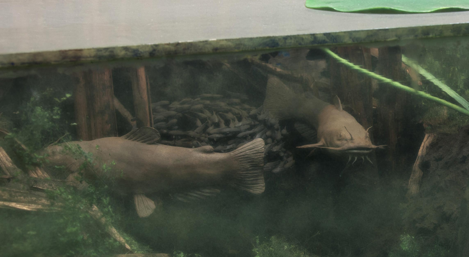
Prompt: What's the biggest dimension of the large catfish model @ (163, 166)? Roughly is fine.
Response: 55 cm

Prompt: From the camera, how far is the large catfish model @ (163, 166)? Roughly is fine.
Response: 114 cm

